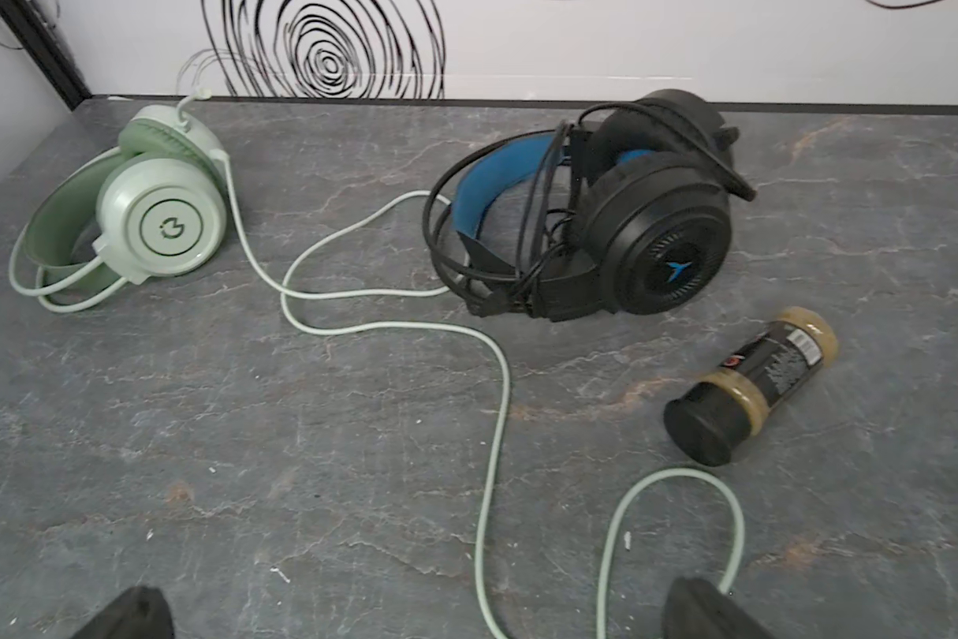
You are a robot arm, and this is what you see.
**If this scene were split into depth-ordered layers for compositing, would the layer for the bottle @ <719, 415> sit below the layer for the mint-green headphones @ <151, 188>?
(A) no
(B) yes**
A

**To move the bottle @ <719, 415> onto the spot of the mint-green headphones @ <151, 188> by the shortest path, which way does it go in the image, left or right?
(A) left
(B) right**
A

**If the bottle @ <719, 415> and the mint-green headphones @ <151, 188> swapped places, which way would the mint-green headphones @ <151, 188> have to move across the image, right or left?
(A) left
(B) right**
B

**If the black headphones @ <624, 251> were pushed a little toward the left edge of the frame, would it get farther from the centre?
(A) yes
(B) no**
B

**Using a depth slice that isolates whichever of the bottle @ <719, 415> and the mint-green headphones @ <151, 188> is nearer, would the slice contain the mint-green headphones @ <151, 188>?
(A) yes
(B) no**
B

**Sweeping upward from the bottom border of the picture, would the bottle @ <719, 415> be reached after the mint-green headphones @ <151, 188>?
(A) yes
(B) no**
B

